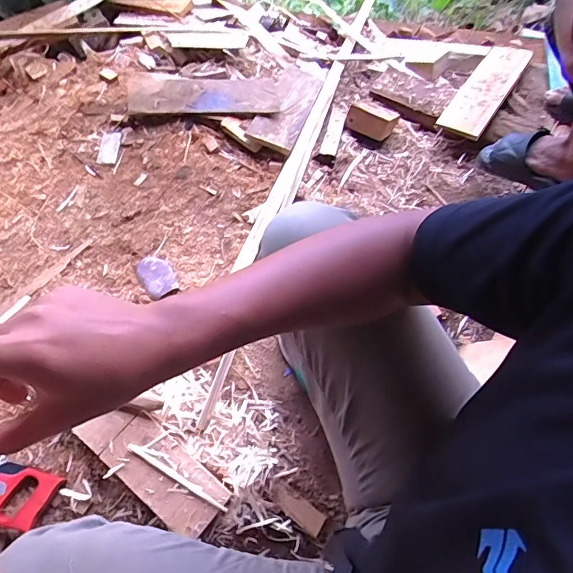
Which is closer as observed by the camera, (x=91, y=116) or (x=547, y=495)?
(x=547, y=495)

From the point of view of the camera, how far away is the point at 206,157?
1035mm

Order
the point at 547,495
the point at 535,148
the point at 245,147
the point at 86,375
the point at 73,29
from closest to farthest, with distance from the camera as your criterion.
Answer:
the point at 547,495
the point at 86,375
the point at 535,148
the point at 245,147
the point at 73,29

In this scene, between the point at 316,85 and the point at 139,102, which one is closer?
the point at 139,102

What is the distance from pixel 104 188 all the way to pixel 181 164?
18.5cm

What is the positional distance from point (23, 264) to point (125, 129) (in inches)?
16.05

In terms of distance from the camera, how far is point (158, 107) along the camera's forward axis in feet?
3.517

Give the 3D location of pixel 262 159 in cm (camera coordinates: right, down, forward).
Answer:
(-5.9, -30.6, 105.4)

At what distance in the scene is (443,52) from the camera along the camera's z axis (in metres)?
1.309

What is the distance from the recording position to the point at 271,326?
0.349m

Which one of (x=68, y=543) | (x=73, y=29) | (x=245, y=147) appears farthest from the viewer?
(x=73, y=29)

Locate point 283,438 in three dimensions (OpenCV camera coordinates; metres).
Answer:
(-0.005, 0.278, 0.801)

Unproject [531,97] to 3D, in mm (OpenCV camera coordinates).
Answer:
(627, -485, 1120)

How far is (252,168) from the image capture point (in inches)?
40.93

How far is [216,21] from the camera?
1291mm

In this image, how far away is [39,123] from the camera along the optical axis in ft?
3.489

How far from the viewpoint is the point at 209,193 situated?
0.991 metres

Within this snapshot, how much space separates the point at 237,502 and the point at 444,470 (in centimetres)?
49.3

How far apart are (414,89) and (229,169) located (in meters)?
0.555

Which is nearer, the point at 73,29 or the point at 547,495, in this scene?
the point at 547,495

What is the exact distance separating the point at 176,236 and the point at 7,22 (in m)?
0.832

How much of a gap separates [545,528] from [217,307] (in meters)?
0.231

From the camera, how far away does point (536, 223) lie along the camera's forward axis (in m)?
0.294
